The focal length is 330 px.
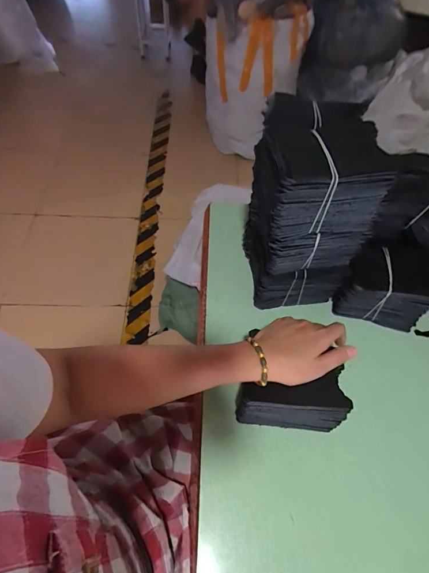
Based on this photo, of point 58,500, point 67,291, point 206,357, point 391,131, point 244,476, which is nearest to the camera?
point 58,500

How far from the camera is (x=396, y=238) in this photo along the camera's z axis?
517mm

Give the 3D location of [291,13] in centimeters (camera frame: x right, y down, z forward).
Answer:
(32.3, -114.5, 137.2)

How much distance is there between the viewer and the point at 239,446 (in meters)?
0.422

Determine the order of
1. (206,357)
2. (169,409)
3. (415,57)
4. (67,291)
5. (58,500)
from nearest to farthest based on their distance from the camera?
(58,500)
(206,357)
(169,409)
(67,291)
(415,57)

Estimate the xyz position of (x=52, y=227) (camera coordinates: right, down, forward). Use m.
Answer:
(-0.739, -0.270, 1.494)

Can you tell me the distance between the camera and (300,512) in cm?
38.5

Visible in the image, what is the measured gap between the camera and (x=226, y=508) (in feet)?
1.256

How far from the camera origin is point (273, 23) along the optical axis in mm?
1369

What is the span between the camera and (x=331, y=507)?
15.66 inches

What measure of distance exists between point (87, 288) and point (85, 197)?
0.523m

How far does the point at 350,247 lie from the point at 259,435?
27.6 centimetres

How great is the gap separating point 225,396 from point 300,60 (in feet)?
5.730

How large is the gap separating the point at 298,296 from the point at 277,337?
5.77 inches

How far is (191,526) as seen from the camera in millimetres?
387

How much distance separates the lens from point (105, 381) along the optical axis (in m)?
0.338

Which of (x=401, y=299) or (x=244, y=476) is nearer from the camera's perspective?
(x=244, y=476)

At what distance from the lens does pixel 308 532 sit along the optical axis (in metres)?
0.378

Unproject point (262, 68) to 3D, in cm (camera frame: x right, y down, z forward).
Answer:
(21.9, -100.0, 150.6)

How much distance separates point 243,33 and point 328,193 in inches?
57.34

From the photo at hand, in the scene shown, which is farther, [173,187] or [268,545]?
[173,187]

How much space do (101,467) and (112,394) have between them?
0.126 meters

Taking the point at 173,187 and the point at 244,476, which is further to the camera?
the point at 173,187
